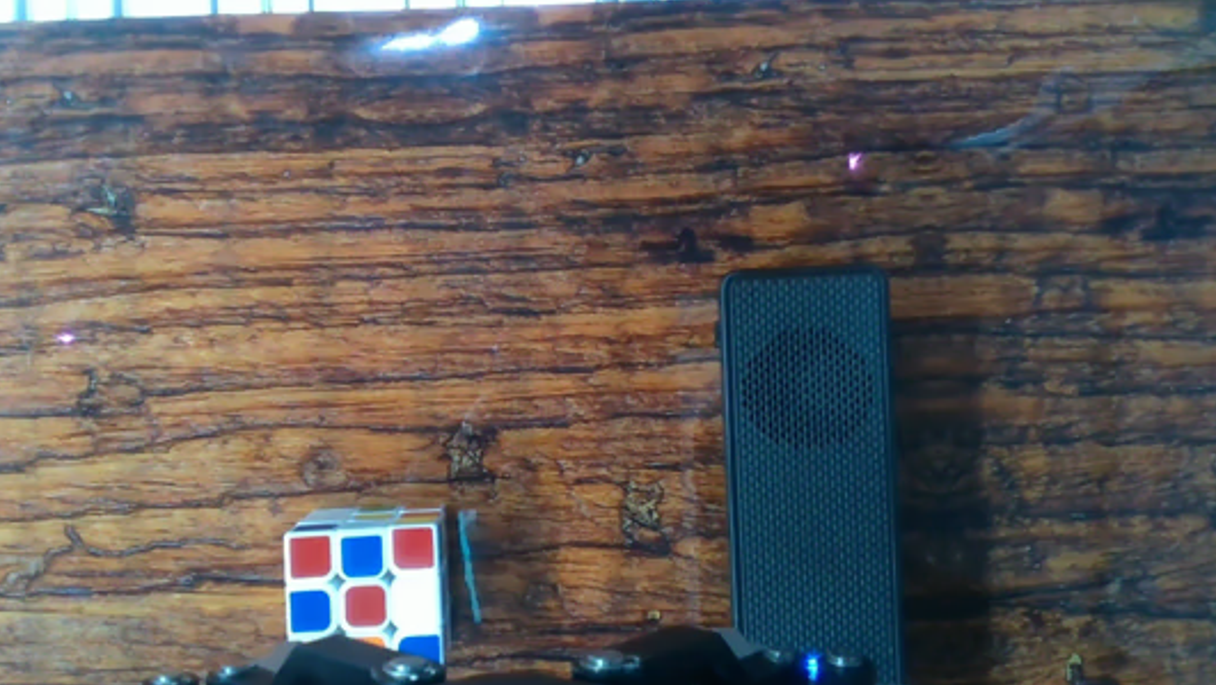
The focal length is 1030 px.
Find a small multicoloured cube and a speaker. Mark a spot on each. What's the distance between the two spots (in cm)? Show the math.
Small multicoloured cube: pixel (365, 553), depth ≈ 37.2 cm
Speaker: pixel (802, 317), depth ≈ 37.1 cm
Offset across the image ≈ 17.9 cm
Depth offset = 37.2 - 37.1 = 0.1 cm
Total distance = sqrt(offset across the image^2 + depth offset^2) = sqrt(17.9^2 + 0.1^2) = 17.9 cm
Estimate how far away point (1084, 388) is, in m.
0.433
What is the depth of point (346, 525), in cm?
38.2
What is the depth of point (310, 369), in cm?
42.8
